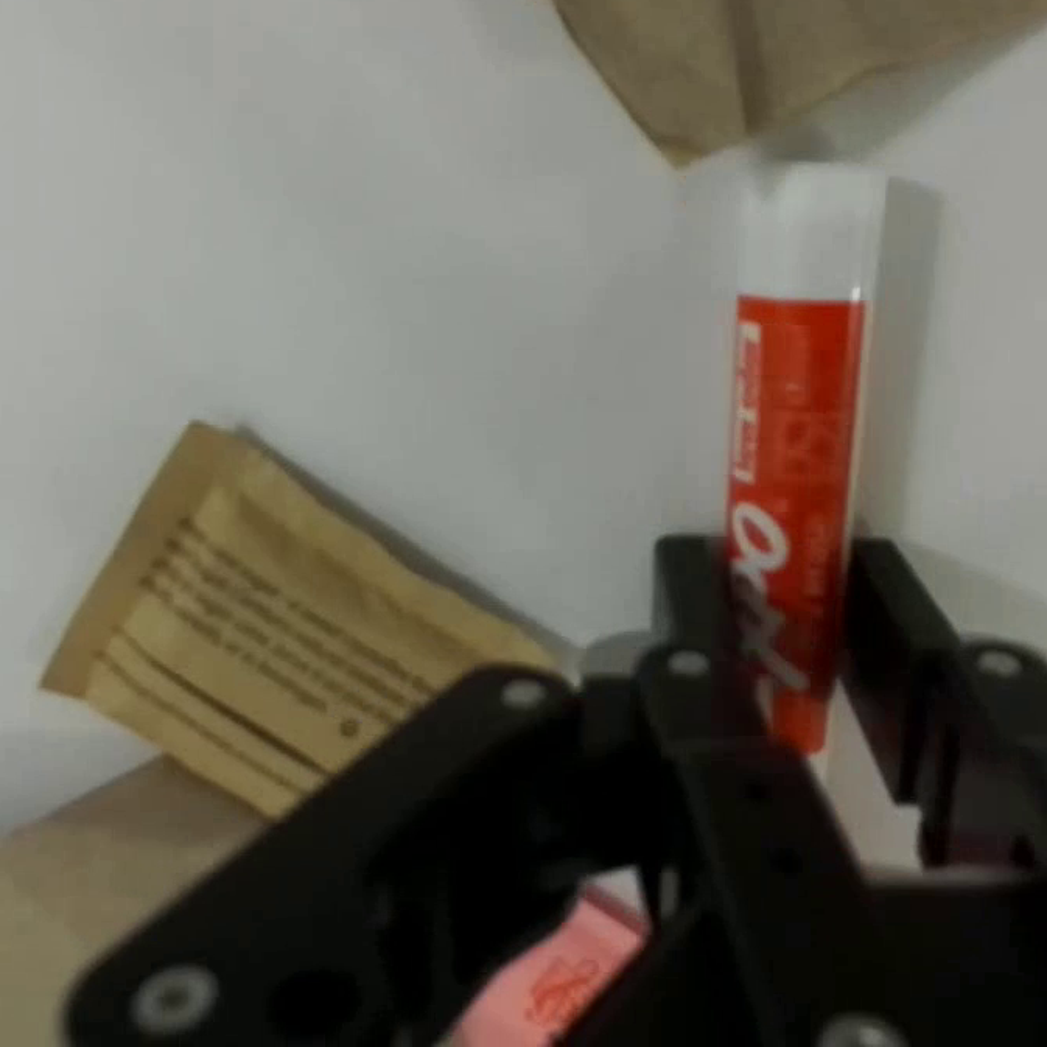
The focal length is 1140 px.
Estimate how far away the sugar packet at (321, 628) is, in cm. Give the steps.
Real span ≈ 4.7 cm
Edges: (224, 791), (380, 531)
Span in the image = √((380 - 224)² + (791 - 531)²) = 303 px
Depth = focal length · real span / span in the image = 1140 · 4.7 / 303 = 17.7 cm
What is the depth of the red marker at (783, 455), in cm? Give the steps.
Real span ≈ 1.7 cm
Edges: (730, 450), (855, 463)
Span in the image = √((855 - 730)² + (463 - 450)²) = 126 px
Depth = focal length · real span / span in the image = 1140 · 1.7 / 126 = 15.4 cm
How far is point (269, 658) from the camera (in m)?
0.167
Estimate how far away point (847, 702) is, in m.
0.179
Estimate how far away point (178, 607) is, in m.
0.165
